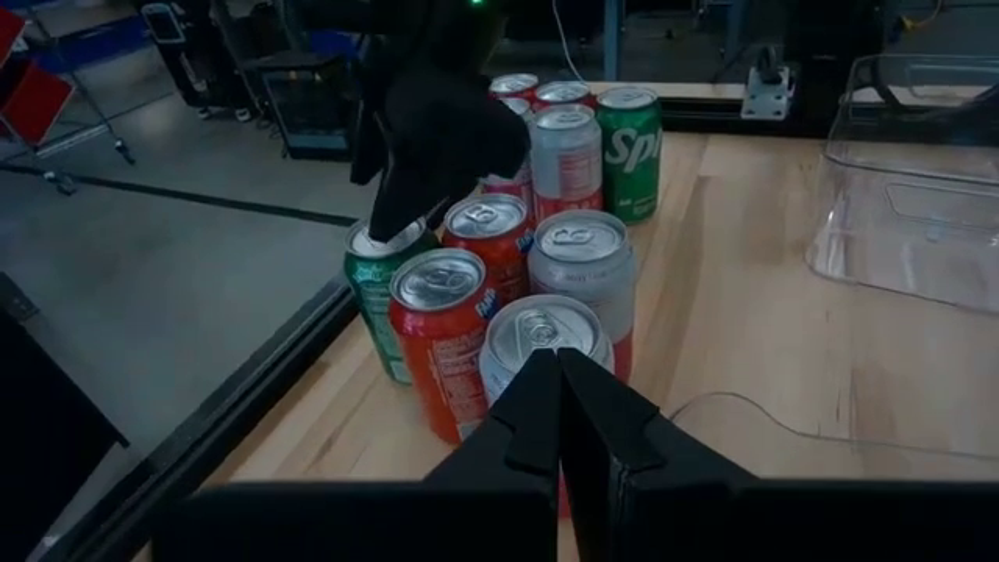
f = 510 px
the green can seen at column 629, row 117 - width: 2 inches.
the green can seen at column 629, row 117 length estimate: 5 inches.
camera-to-silver can seen at column 547, row 322 distance: 10 inches.
measured depth of the red soda can seen at column 487, row 228: 13 inches.
depth to the green can seen at column 629, row 117: 18 inches.
